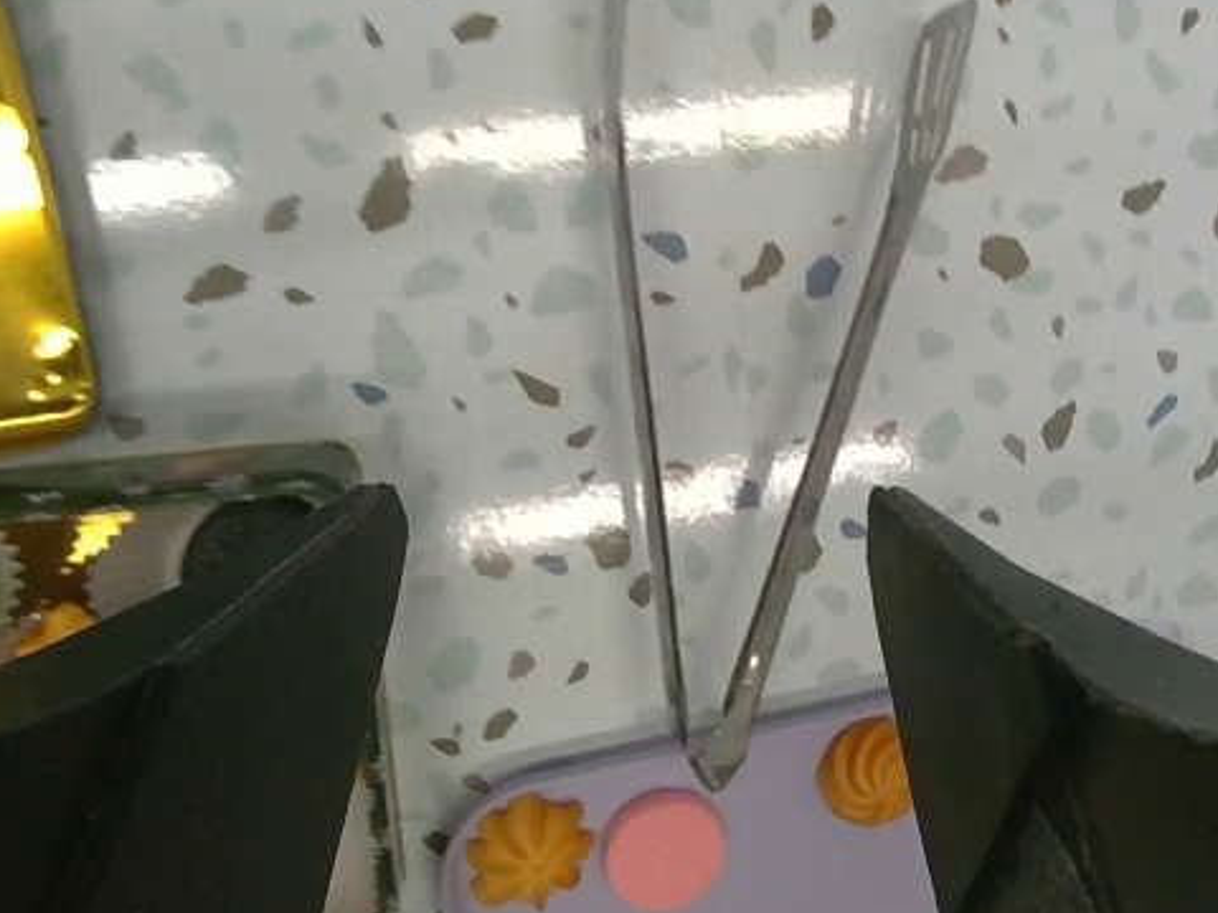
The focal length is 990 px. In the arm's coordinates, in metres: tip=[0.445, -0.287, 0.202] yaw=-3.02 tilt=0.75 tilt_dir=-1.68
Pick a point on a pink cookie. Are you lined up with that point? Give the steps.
Pink cookie: pixel (666, 838)
Going straight down, the gripper lands at: (535, 349)
Gap right in the picture: about 0.044 m
Gap up in the picture: about -0.178 m
Picture right, in the arm's axes = (cos(yaw), sin(yaw)) = (cos(-3.02), sin(-3.02)) = (-0.993, -0.121)
Picture up, in the arm's axes = (-sin(yaw), cos(yaw)) = (0.121, -0.993)
Move = gap right * picture right + gap up * picture up = 0.044 * (-0.993, -0.121) + (-0.178) * (0.121, -0.993) = (-0.065, 0.171) m
Target = tip + move = (0.445, -0.287) + (-0.065, 0.171) = (0.380, -0.116) m
Distance to move = sqrt((-0.065)^2 + 0.171^2) = 0.183 m
Lined up (within 0.02 m)? 0.183 >= 0.02, so no
